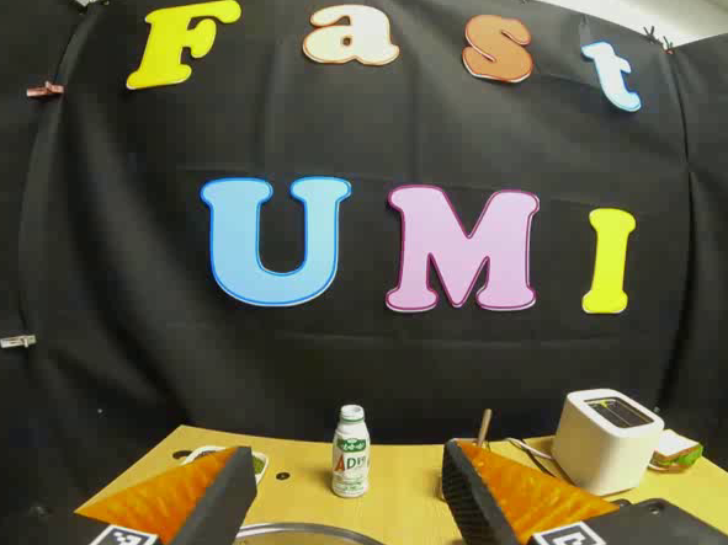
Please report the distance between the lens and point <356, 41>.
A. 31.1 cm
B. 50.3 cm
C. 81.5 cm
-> C
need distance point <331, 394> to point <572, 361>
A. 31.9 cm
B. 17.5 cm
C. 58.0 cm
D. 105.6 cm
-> C
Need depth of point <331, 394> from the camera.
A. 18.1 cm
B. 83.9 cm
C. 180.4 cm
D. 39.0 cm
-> B
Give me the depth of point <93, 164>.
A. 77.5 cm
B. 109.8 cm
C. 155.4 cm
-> A
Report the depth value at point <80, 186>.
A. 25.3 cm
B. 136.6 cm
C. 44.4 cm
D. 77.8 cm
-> D
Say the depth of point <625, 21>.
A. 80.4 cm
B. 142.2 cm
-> A
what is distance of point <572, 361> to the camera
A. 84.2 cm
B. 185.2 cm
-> A
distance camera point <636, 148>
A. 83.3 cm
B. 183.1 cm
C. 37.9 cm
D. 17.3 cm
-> A
